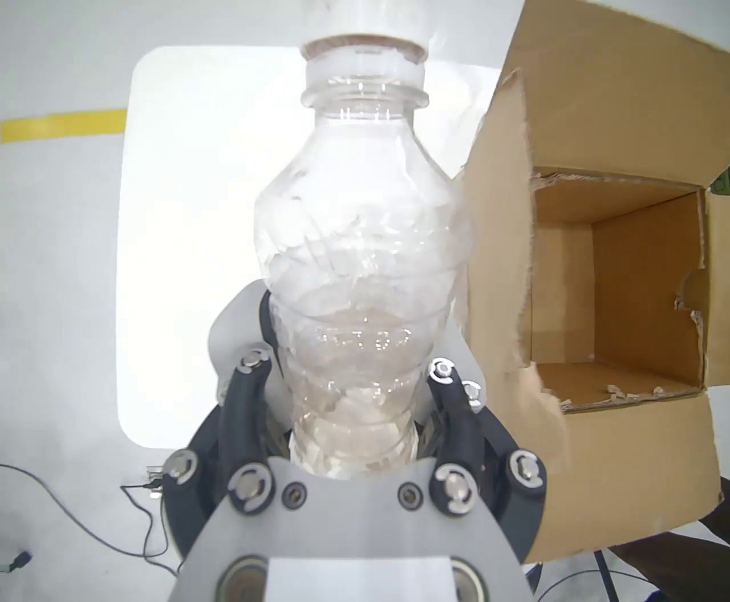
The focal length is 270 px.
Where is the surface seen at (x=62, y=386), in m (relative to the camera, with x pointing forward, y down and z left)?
(0.923, 0.304, 1.077)

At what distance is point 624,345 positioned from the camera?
0.360 m

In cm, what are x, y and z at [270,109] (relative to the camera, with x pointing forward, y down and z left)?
(38.6, -28.4, 12.4)

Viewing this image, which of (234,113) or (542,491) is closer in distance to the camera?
(542,491)

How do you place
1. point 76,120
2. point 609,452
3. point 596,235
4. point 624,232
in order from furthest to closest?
point 76,120, point 596,235, point 624,232, point 609,452

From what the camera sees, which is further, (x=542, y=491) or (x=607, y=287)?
(x=607, y=287)

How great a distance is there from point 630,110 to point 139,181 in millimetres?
562

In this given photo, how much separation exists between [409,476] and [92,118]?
4.975ft

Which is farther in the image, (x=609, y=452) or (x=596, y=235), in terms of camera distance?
(x=596, y=235)

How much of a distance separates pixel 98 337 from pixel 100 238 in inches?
14.19

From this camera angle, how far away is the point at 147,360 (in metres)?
0.373

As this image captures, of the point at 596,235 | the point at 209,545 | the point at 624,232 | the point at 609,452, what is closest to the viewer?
the point at 209,545

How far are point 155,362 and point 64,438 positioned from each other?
1.028 m

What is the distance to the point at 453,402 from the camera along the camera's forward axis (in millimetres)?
83

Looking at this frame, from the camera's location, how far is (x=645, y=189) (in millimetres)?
272

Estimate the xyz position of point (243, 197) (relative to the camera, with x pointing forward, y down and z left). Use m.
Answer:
(0.384, -0.152, 0.159)

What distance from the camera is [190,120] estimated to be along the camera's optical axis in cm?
37.7

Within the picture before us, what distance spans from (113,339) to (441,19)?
1792 mm

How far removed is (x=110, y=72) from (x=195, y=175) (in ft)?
3.758

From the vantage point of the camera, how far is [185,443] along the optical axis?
377mm

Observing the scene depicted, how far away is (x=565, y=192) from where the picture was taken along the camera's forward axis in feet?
0.964

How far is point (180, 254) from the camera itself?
376 millimetres

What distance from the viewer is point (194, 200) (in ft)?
1.240
